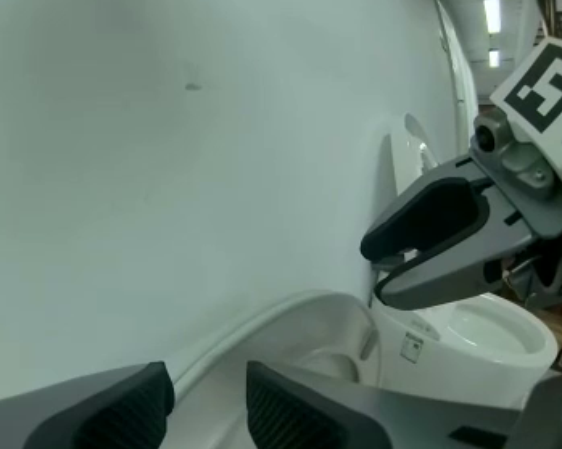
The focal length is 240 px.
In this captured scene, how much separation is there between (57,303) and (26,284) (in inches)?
1.88

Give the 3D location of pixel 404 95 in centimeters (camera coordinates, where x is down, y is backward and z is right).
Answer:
(-53.5, -98.6, 54.6)

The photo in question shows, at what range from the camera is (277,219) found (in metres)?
0.486

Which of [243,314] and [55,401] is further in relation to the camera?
[243,314]

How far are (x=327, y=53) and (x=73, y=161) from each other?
61.2 cm

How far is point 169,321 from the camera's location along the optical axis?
0.337m

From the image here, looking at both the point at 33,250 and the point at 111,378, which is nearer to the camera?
the point at 111,378

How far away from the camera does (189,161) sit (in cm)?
33.4

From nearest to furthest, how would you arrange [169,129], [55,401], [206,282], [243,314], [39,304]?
[55,401] → [39,304] → [169,129] → [206,282] → [243,314]

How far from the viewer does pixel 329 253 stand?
648 mm

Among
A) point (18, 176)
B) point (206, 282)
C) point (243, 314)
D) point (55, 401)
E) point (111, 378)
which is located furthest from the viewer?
point (243, 314)

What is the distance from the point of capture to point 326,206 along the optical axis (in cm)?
60.5

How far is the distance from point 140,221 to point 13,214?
0.538ft

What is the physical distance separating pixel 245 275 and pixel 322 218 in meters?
0.253

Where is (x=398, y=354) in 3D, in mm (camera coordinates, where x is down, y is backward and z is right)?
(426, -774, 420)

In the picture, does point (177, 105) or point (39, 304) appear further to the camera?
point (177, 105)

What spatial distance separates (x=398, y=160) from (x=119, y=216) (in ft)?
2.422

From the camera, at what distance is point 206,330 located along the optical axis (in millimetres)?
394

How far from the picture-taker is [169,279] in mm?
330

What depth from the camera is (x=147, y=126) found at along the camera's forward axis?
0.281m

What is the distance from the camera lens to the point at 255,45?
1.313 feet

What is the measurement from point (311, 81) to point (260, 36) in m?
0.158

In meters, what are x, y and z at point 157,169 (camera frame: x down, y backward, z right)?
(-0.078, -0.298, -0.165)
